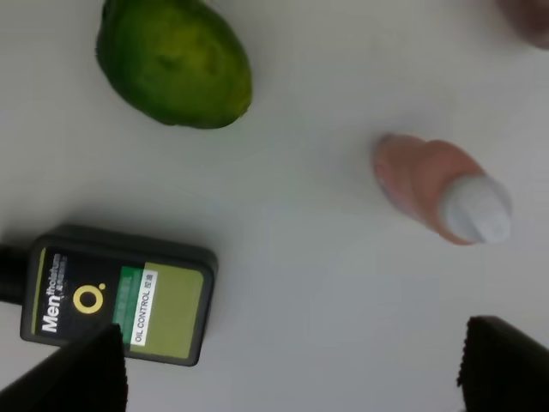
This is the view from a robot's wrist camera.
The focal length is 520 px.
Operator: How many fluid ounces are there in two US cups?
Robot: 16 fluid ounces
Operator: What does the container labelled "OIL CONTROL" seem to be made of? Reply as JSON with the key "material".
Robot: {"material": "plastic"}
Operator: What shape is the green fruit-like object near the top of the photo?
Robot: It is a rounded oval that narrows to a blunt tip at one end.
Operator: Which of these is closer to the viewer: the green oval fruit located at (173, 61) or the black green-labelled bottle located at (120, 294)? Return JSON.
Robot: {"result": "green oval fruit"}
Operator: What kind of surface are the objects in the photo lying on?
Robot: They are lying on a plain, pale grey or whitish flat surface.
